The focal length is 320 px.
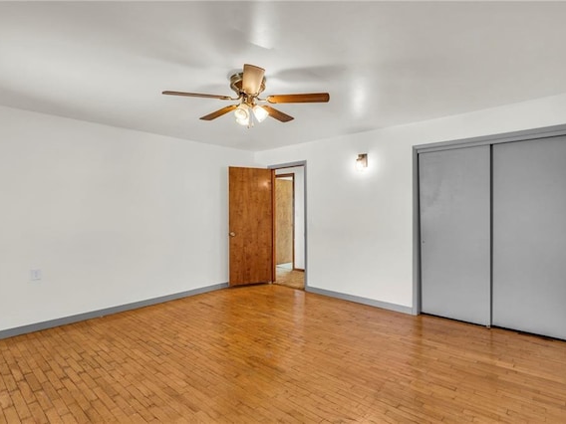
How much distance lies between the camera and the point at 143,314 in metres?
4.27

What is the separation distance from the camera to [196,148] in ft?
17.2

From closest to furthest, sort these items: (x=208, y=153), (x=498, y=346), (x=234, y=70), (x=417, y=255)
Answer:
(x=234, y=70)
(x=498, y=346)
(x=417, y=255)
(x=208, y=153)

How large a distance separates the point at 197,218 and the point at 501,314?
14.3ft

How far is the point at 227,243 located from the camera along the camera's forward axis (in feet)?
18.5

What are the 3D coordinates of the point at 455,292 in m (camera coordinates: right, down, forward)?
(2.12, 0.98, 3.85)

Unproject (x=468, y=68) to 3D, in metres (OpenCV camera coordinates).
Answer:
(1.48, -1.15, 2.50)

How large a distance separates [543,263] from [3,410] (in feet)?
16.0

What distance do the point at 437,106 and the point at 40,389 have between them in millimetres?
4469

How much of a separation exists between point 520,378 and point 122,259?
15.0 ft

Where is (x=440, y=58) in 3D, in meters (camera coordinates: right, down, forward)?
(1.17, -1.14, 2.34)

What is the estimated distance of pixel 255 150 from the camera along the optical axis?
237 inches

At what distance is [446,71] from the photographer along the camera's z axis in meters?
2.55

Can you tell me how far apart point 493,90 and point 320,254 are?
3188 mm

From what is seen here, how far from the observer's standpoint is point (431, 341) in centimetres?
327

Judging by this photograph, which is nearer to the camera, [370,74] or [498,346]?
[370,74]

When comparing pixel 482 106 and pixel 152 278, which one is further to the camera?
pixel 152 278

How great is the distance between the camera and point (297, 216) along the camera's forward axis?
7190 mm

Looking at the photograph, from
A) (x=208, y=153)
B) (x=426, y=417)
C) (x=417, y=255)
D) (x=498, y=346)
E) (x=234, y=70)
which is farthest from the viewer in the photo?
(x=208, y=153)

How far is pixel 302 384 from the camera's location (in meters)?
2.49

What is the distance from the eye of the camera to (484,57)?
232cm

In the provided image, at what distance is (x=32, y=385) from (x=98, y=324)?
1338 millimetres

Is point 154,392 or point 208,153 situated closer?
point 154,392
